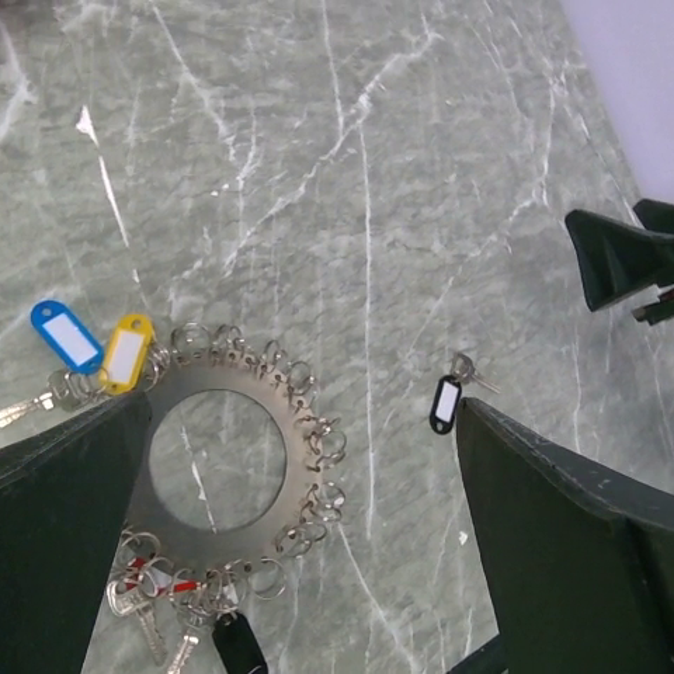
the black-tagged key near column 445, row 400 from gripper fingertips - 12 in
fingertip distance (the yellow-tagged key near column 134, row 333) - 8 in
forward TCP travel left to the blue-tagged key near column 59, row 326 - 5 in
